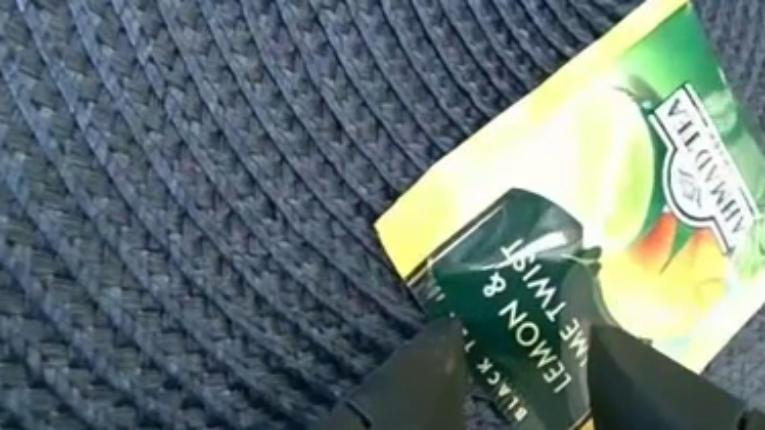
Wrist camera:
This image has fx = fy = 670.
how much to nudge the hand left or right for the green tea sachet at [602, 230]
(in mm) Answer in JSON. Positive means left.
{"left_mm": -13}
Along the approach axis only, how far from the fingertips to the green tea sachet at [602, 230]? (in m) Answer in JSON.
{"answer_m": 0.010}
